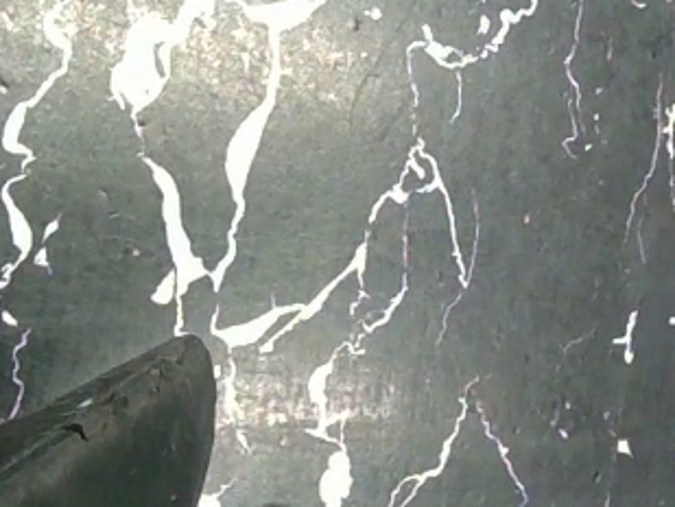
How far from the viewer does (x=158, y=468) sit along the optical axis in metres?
0.131

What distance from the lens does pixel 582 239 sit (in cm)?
27.0

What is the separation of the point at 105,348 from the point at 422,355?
80 millimetres

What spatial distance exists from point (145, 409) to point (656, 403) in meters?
0.208

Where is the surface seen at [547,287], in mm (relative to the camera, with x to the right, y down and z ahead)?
(61, 10, 266)

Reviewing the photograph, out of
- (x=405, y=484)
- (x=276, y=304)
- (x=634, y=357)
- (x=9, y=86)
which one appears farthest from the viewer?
(x=634, y=357)

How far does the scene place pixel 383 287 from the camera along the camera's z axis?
0.801 feet

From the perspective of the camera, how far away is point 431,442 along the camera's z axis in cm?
25.5

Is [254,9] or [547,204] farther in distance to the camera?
[547,204]

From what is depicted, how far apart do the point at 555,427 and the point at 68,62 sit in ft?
0.534

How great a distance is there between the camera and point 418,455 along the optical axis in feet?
0.832

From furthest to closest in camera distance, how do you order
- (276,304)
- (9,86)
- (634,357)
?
1. (634,357)
2. (276,304)
3. (9,86)

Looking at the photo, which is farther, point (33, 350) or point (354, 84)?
point (354, 84)

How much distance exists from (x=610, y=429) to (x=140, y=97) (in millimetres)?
167

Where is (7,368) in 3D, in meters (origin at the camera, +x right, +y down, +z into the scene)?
(-0.066, 0.024, 0.209)

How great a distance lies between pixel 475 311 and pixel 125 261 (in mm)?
93

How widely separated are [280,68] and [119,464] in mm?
128

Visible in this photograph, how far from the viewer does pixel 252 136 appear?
0.740 ft

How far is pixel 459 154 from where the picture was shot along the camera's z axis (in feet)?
0.818

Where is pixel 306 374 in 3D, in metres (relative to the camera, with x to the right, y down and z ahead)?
(-0.006, 0.030, 0.238)

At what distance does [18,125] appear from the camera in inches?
8.09

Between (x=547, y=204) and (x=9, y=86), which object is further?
(x=547, y=204)

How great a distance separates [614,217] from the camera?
0.897 feet
